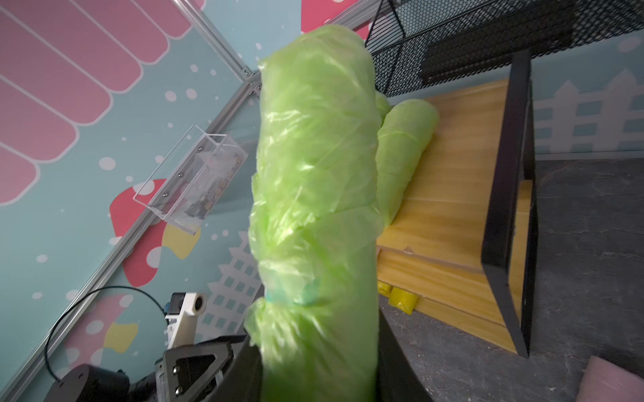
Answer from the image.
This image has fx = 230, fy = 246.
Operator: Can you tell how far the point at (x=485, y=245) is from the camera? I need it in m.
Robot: 0.148 m
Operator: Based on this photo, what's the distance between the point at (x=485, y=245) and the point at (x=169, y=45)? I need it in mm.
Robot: 825 mm
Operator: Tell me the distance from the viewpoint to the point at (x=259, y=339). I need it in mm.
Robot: 72 mm
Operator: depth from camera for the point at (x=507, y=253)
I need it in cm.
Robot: 14.5 cm
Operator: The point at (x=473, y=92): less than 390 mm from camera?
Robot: yes
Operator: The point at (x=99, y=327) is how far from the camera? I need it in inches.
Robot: 22.1 in
